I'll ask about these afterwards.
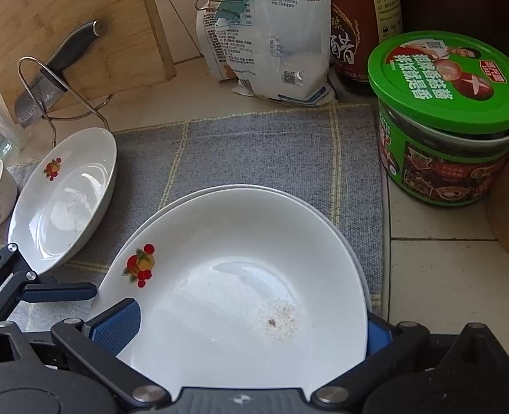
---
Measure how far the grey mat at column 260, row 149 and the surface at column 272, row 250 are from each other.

0.114 m

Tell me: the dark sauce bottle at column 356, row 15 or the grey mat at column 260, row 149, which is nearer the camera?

the dark sauce bottle

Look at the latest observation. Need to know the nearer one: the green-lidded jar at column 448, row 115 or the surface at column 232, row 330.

the green-lidded jar at column 448, row 115

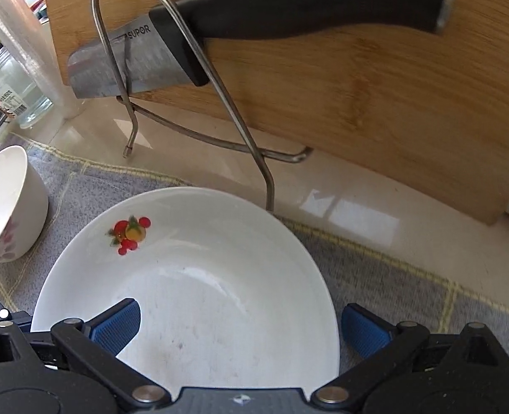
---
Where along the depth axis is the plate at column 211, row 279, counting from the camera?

0.167 m

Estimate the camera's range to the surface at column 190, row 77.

0.144 m

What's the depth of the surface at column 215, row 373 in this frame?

0.142 m

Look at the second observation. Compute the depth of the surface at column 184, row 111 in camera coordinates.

0.251 m

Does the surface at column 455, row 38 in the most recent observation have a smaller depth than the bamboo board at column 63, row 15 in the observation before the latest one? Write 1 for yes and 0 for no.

1

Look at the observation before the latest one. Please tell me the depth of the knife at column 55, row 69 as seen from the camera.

0.274 m

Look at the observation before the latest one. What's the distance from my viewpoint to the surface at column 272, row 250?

0.166 m

